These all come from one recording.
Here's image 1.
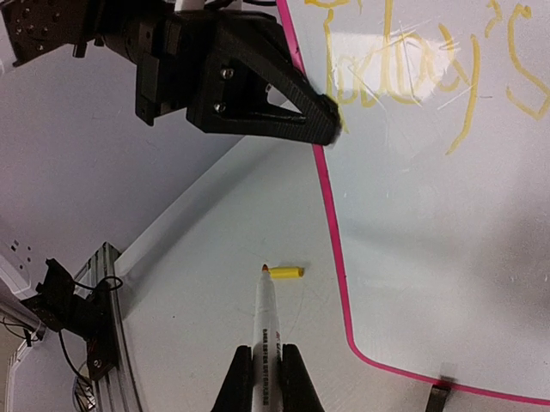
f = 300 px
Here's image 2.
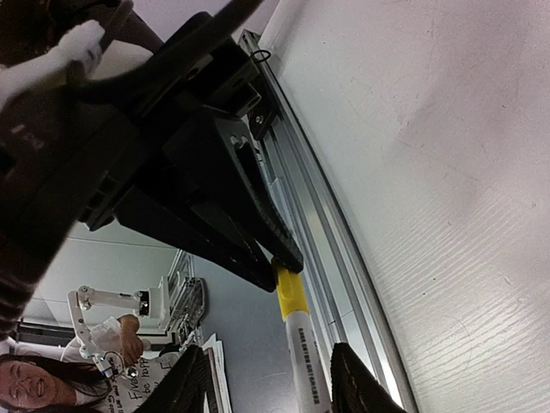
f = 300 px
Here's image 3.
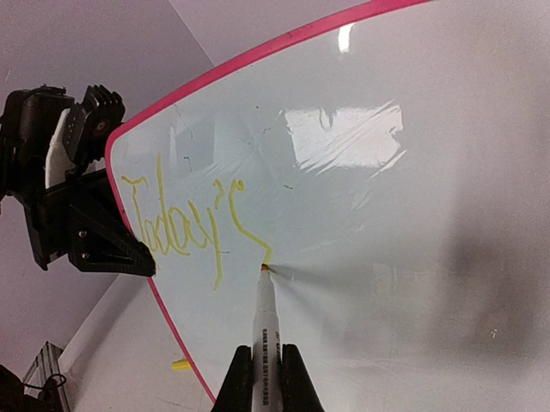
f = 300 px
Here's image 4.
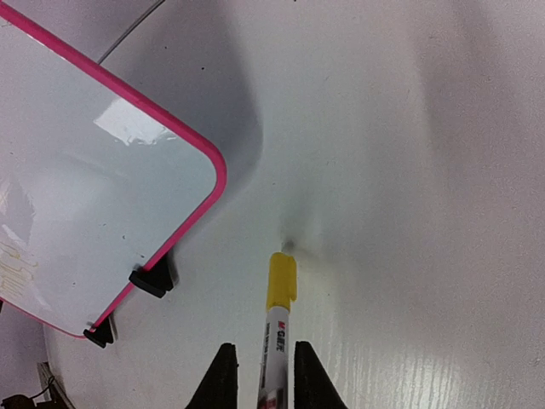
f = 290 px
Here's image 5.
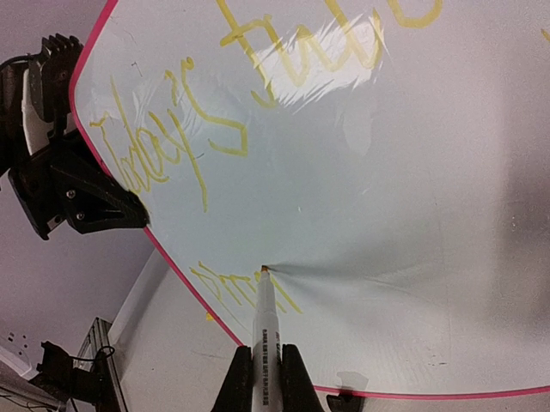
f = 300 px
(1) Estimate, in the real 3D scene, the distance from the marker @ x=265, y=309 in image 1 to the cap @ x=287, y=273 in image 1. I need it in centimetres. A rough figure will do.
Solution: I get 21 centimetres.
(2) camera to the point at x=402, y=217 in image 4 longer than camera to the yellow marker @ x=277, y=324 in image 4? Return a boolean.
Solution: True
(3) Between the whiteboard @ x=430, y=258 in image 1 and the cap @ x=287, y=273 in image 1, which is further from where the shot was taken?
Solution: the cap
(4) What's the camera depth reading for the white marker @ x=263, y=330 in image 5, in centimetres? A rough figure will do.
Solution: The camera is 10 centimetres from the white marker @ x=263, y=330 in image 5.
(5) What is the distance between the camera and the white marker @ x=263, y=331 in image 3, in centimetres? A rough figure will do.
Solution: The camera is 10 centimetres from the white marker @ x=263, y=331 in image 3.
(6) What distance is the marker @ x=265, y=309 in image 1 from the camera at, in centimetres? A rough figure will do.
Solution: Its depth is about 11 centimetres.
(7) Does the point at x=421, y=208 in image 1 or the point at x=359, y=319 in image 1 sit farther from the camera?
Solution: It would be the point at x=359, y=319 in image 1.
